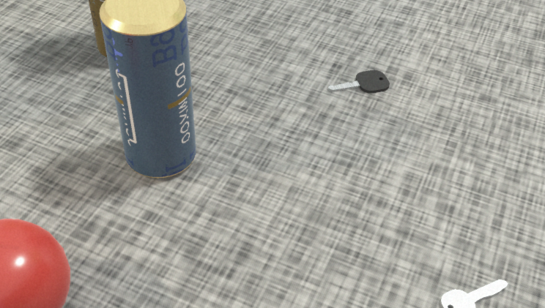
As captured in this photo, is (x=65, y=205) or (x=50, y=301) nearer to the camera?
(x=50, y=301)

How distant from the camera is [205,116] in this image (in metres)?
0.53

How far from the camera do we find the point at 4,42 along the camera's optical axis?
1.934ft

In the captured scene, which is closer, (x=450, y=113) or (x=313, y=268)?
(x=313, y=268)

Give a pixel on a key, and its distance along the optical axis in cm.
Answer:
(468, 301), 41.1 cm

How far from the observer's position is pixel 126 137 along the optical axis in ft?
1.50

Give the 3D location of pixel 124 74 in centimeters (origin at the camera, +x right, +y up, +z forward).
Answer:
(-9.4, 5.0, 41.0)

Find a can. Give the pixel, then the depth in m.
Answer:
[151, 77], 0.409 m

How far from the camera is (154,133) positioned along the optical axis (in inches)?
17.43

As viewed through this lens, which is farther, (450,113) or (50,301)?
(450,113)

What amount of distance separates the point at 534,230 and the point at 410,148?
4.34 inches

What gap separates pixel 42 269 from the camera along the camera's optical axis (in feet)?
1.17

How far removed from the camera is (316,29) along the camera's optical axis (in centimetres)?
62.1

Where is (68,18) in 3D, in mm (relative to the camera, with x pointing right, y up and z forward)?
(-194, 129, 619)

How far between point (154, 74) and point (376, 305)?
202 millimetres

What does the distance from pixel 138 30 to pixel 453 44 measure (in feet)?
1.12

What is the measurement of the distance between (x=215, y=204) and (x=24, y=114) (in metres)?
0.18

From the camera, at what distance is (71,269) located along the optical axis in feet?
1.38

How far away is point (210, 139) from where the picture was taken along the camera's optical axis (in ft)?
1.68
